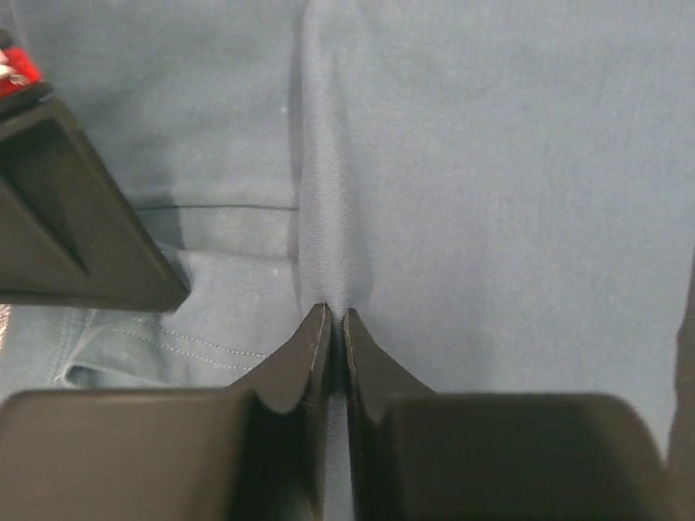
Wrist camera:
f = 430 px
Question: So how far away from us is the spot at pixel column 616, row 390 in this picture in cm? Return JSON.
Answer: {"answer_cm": 17.9}

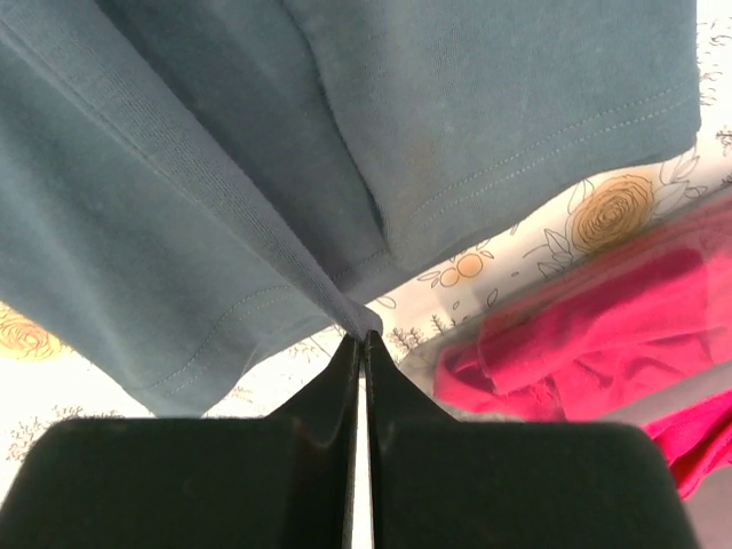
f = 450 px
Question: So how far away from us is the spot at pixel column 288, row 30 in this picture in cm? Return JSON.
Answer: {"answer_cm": 12.4}

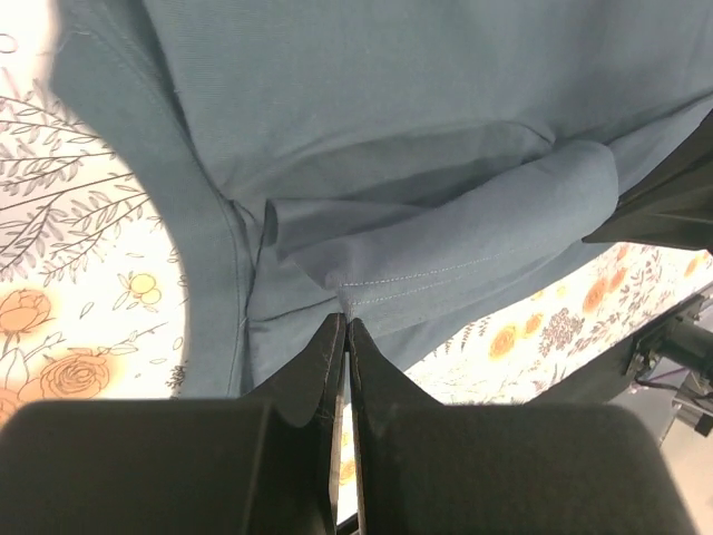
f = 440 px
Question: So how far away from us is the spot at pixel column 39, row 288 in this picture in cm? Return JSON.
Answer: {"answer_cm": 17.0}

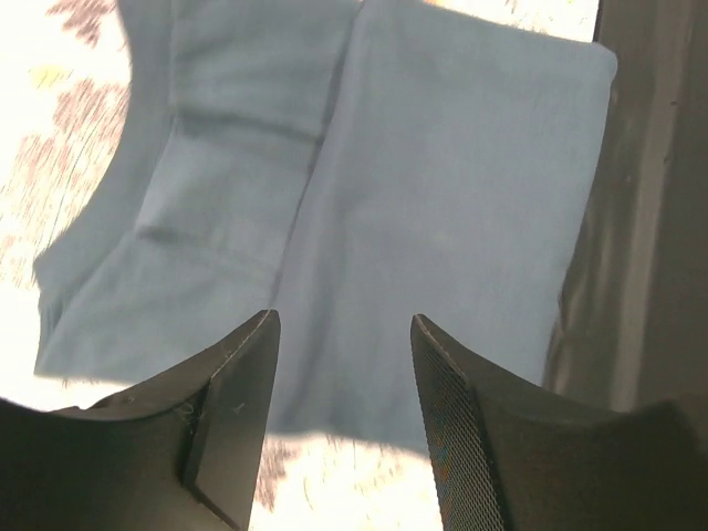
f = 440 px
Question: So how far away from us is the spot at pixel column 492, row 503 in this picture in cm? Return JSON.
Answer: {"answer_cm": 6.7}

